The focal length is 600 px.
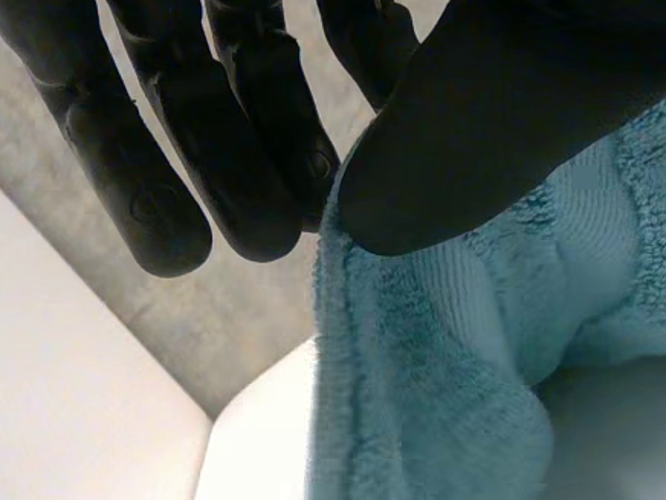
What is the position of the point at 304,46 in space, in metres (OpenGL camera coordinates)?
(-0.028, 0.200, -0.596)

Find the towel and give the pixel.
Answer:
[451, 401]

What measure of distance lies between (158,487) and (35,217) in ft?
1.004

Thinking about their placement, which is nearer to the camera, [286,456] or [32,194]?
[286,456]

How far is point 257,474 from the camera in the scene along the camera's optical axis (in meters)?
0.472

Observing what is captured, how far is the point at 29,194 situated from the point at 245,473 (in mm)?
357

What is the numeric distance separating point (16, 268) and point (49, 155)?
5.34 inches

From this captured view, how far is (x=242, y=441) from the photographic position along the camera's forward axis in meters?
0.546

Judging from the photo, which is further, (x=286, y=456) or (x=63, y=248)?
(x=63, y=248)

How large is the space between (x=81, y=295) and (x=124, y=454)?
0.184 meters

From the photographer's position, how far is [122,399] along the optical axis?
0.530m

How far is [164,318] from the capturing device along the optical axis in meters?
0.643

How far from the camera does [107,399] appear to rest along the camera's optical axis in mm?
510

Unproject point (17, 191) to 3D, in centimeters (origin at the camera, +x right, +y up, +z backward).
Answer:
(-32.0, 5.9, -60.5)

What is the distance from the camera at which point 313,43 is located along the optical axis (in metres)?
0.596

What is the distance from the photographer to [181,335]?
0.649 meters

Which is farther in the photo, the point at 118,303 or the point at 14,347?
the point at 118,303

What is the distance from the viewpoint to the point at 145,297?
0.637m
